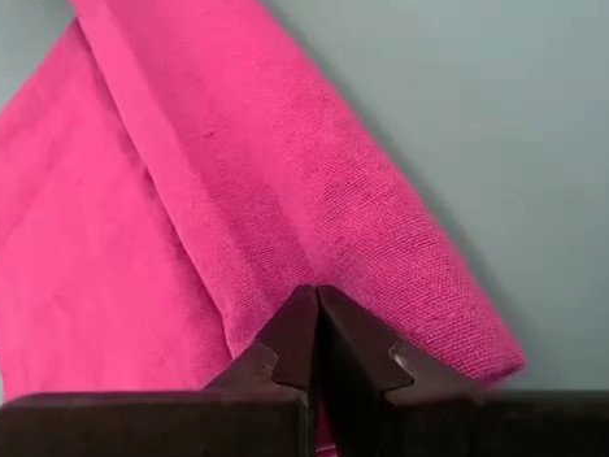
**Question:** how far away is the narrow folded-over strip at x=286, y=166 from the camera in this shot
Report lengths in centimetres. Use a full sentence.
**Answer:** From the viewpoint of this photo, the narrow folded-over strip at x=286, y=166 is 12.7 cm away.

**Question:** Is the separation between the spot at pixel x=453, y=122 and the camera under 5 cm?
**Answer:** no

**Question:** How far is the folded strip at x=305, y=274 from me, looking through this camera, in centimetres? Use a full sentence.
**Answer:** The folded strip at x=305, y=274 appears at a camera distance of 12.0 cm.

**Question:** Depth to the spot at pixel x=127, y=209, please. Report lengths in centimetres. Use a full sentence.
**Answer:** By my estimate, the spot at pixel x=127, y=209 is 15.7 cm from the camera.

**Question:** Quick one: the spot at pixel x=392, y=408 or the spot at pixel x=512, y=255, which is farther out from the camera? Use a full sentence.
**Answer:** Between the spot at pixel x=512, y=255 and the spot at pixel x=392, y=408, the object deeper in the scene is the spot at pixel x=512, y=255.

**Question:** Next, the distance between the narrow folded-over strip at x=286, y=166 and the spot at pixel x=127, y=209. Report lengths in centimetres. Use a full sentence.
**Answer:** The 3D distance between the narrow folded-over strip at x=286, y=166 and the spot at pixel x=127, y=209 comes to 7.0 cm.

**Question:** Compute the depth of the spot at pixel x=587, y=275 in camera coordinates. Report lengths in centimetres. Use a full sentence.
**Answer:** In this image, the depth of the spot at pixel x=587, y=275 is roughly 9.9 cm.

